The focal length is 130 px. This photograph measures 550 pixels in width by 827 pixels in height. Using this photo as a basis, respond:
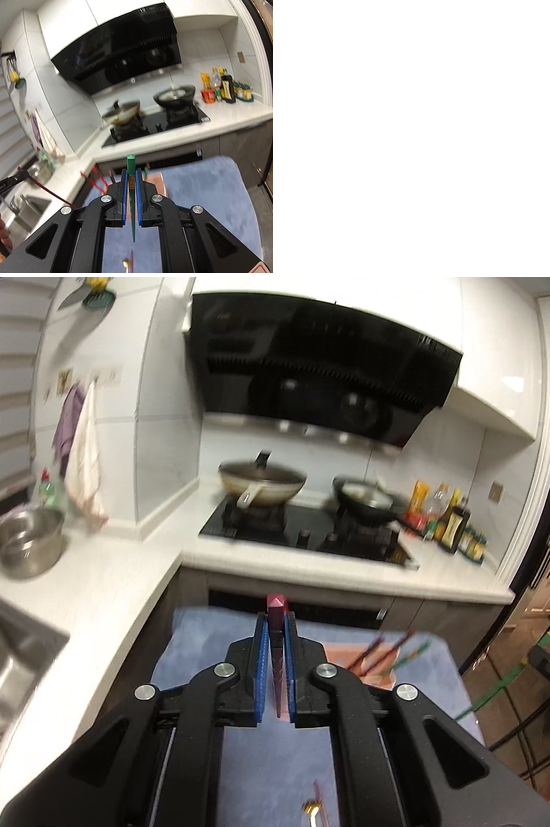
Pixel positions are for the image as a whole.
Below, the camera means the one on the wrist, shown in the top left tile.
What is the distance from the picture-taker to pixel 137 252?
0.273 meters

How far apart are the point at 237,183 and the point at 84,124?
1096 millimetres

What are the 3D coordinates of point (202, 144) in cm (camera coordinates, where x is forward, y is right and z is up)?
(67.5, 37.6, -4.3)

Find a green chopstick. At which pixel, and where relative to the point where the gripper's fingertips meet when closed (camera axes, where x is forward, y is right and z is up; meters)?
[131, 166], offset (-0.011, -0.002, 0.014)

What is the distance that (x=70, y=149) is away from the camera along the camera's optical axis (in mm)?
845

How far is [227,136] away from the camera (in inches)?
24.43

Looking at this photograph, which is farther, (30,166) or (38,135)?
(30,166)

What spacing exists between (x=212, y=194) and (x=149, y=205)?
0.417 metres

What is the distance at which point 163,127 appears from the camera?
0.831 m

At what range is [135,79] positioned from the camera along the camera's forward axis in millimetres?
1041

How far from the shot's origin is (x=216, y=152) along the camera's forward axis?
26.82 inches

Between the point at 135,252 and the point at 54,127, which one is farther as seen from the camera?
the point at 54,127

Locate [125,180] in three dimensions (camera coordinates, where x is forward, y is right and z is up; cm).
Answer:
(10.1, -0.9, -3.5)

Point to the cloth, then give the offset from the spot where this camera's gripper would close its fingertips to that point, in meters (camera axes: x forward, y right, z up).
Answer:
(205, 189), offset (0.267, 0.252, -0.146)

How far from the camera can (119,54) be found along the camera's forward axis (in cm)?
81.1

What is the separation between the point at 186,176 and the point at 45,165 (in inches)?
34.67

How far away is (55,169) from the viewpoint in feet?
2.820

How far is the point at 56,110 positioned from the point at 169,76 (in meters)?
0.951

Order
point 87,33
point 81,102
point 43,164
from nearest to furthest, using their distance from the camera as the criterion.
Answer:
point 87,33
point 43,164
point 81,102
